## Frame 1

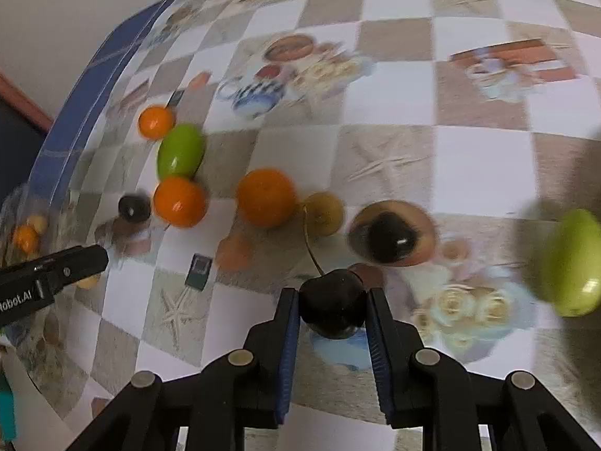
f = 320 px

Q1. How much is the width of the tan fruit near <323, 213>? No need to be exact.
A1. 2cm

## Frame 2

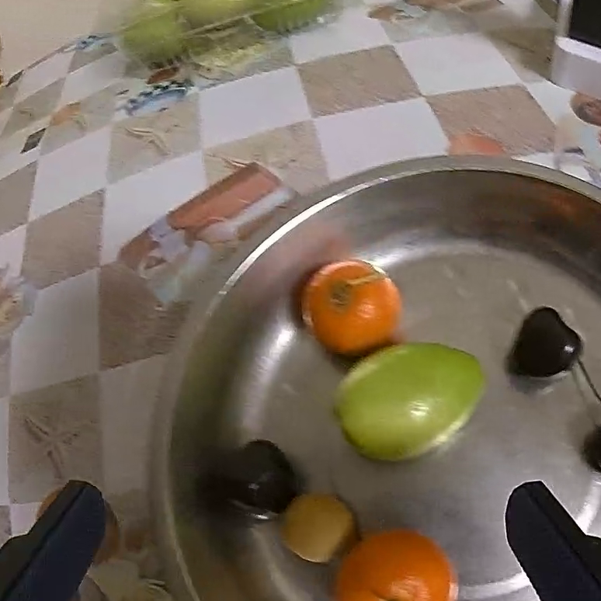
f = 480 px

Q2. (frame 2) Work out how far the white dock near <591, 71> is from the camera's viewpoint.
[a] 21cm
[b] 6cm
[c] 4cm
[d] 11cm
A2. a

